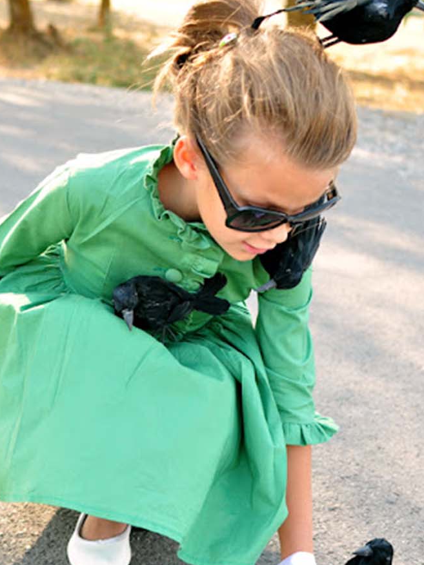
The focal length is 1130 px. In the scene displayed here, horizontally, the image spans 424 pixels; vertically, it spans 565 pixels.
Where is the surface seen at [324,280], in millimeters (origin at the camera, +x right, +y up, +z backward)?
(391, 6, -3943)

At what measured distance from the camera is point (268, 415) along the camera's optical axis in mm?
2107

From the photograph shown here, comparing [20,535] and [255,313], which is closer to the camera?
[20,535]

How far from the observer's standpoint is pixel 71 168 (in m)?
2.13

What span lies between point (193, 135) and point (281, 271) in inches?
12.6

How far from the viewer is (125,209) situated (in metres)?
2.08

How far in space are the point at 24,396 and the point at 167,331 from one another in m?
0.33

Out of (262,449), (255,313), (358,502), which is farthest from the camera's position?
(255,313)

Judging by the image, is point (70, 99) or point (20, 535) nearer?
point (20, 535)

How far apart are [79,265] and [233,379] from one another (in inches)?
14.8

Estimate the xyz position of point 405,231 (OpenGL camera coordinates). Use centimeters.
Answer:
(78, 21, -462)

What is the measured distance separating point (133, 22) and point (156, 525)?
1306 cm

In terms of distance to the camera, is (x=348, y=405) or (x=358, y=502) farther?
(x=348, y=405)

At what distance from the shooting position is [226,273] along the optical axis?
2186 mm

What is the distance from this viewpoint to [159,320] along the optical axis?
2.02 meters

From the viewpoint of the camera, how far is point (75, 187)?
2.10 metres

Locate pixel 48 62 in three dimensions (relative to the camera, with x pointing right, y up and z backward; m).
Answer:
(-1.48, 1.99, -10.09)

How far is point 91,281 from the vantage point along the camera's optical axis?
216 centimetres

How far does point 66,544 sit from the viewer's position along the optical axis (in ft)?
7.24

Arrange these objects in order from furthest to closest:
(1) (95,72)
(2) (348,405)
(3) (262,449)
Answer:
(1) (95,72), (2) (348,405), (3) (262,449)

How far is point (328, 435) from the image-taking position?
7.15 feet

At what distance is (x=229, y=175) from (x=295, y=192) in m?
0.11

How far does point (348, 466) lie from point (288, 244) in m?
0.77
